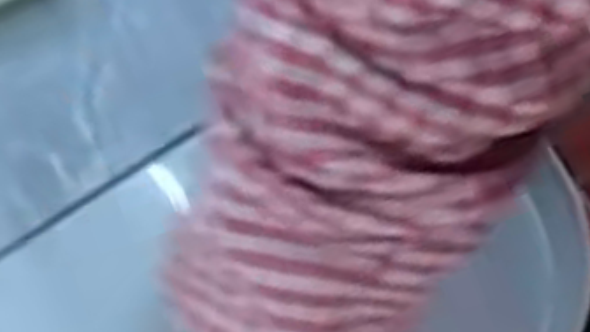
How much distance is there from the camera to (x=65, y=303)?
0.58 meters

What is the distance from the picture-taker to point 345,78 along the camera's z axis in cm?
34.5

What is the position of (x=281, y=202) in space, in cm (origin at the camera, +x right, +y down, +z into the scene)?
(-0.4, 1.0, 36.6)

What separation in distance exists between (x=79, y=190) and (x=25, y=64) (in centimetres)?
6.6

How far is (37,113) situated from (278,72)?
0.853 feet

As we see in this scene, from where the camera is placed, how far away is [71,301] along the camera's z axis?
57.8cm

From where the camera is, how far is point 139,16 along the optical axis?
0.59 meters

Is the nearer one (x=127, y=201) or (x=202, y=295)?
(x=202, y=295)

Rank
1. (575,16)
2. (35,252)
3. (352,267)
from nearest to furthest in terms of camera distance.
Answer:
1. (575,16)
2. (352,267)
3. (35,252)

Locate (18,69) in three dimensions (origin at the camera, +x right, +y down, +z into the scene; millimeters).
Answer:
(-128, -45, 587)

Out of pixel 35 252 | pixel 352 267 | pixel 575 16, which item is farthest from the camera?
pixel 35 252

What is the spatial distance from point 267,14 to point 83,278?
265 millimetres

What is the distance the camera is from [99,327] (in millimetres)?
584

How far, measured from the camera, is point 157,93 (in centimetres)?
58.4

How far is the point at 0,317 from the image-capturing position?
22.43 inches

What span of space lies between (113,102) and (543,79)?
280 mm

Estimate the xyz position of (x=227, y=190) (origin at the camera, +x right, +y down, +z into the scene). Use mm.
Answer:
(-20, 7, 372)

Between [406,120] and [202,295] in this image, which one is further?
[202,295]

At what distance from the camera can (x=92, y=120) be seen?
581 millimetres

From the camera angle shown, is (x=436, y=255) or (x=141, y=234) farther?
(x=141, y=234)

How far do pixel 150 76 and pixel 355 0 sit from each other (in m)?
0.27

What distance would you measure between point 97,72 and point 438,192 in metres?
0.27

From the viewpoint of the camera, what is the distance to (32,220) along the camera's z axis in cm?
56.5
